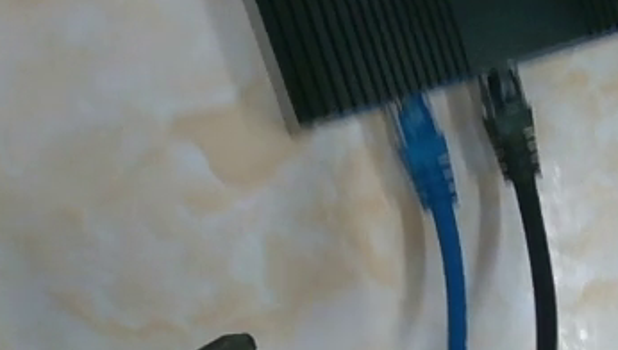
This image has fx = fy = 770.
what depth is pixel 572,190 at Approximately 24.4 centimeters.
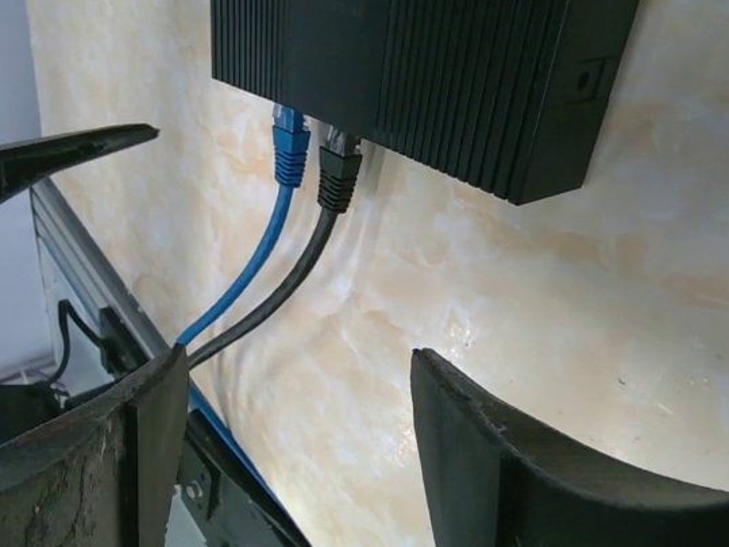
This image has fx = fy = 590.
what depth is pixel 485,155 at Approximately 14.2 centimeters.
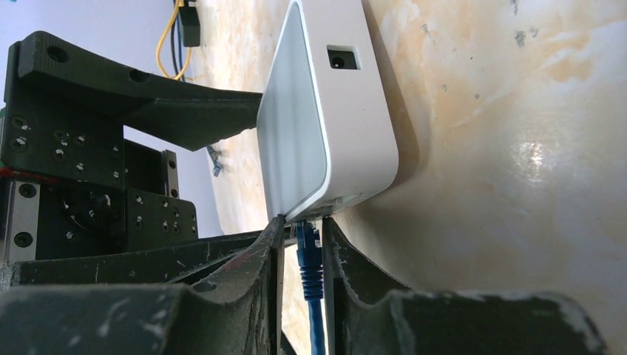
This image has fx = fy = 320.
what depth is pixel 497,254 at Approximately 8.1 centimeters.
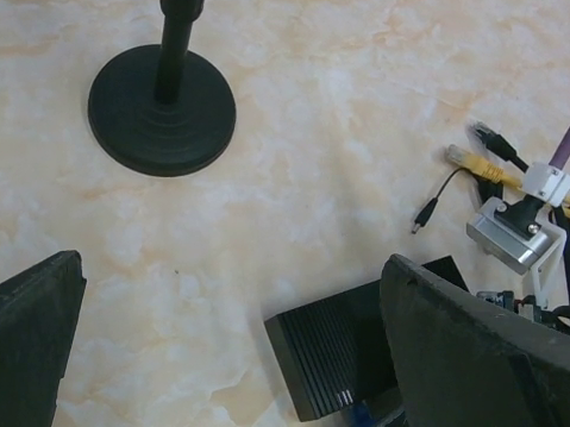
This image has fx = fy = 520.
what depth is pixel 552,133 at Approximately 49.6 centimeters.
